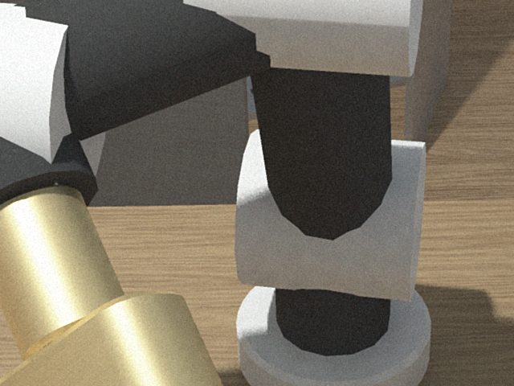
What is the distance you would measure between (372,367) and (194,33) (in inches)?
12.93

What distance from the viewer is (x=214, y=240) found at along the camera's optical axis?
43.59 inches

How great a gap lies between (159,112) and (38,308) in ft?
3.51

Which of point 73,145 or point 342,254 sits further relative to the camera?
point 342,254

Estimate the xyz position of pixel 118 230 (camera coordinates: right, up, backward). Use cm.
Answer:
(-11.1, -3.0, -112.1)

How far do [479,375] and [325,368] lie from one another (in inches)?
4.60

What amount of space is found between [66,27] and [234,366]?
1.203 feet

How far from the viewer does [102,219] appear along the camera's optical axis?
113.3 cm

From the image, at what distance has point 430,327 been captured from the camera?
1.02 m

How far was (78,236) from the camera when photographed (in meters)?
0.69

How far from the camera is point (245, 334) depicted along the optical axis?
96.5 centimetres

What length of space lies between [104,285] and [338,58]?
6.41 inches

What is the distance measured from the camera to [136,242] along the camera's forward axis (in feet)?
3.63

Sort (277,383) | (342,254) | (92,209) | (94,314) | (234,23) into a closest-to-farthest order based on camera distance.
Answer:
(94,314) < (234,23) < (342,254) < (277,383) < (92,209)

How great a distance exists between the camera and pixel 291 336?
954mm

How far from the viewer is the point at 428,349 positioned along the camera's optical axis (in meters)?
0.97

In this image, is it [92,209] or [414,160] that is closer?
[414,160]

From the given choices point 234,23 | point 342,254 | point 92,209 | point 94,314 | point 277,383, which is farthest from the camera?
point 92,209

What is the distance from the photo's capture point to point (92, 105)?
709mm

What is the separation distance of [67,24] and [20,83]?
0.04 metres

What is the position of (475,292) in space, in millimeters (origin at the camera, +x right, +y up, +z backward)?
(164, -74, -1046)

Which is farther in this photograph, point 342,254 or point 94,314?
point 342,254

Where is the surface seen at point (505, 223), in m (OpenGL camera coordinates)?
(0.198, -0.025, -1.112)
